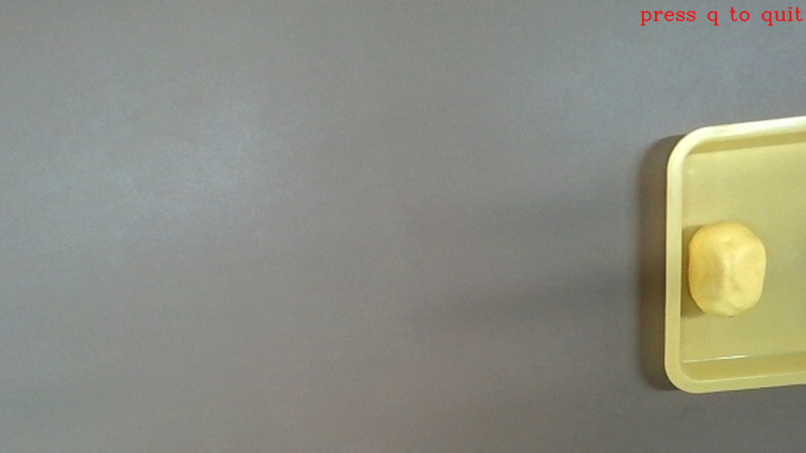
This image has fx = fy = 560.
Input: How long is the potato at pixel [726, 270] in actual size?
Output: 0.091 m.
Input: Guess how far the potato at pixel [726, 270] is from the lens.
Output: 0.521 m.
